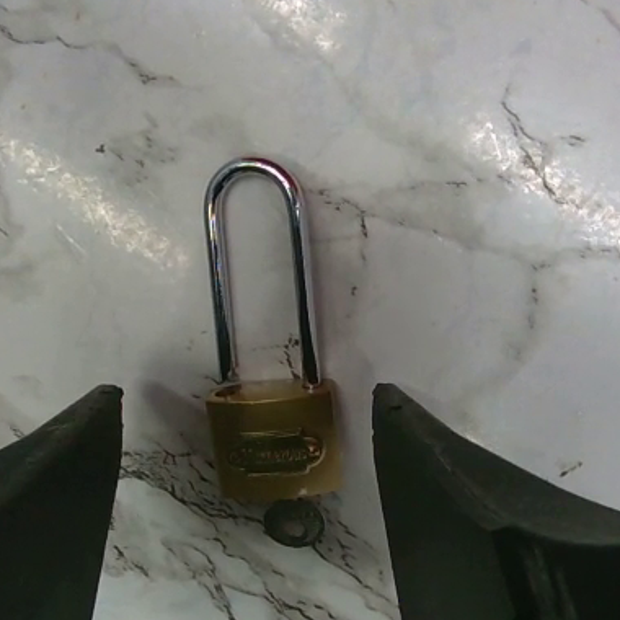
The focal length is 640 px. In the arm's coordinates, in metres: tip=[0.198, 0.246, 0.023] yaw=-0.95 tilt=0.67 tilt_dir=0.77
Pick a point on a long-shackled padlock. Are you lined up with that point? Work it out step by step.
Long-shackled padlock: pixel (273, 426)
Where the gripper would land, going straight down: (246, 399)
Offset right in the image ≈ 0.006 m
Offset up in the image ≈ -0.007 m
Image right, in the arm's axes = (cos(yaw), sin(yaw)) = (cos(-0.95), sin(-0.95)) = (0.582, -0.813)
Image up, in the arm's axes = (-sin(yaw), cos(yaw)) = (0.813, 0.582)
Move = offset right × image right + offset up × image up = 0.006 × (0.582, -0.813) + (-0.007) × (0.813, 0.582) = (-0.002, -0.009) m
New position = tip + move = (0.198, 0.246) + (-0.002, -0.009) = (0.196, 0.237) m
Length of the move = √((-0.002)² + (-0.009)²) = 0.009 m
Lined up (within 0.02 m)? 0.009 < 0.02, so yes
